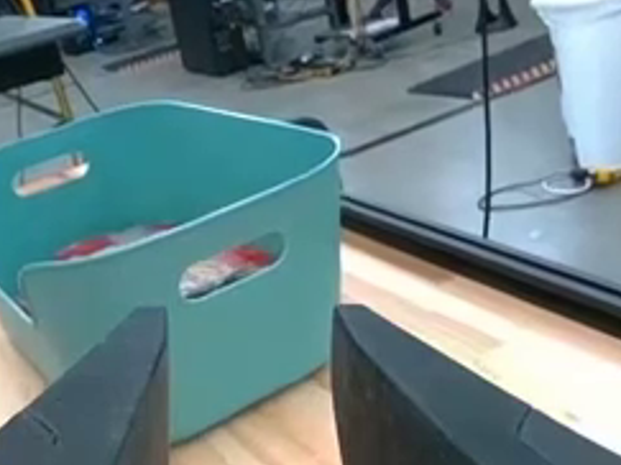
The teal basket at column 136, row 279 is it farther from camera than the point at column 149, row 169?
no
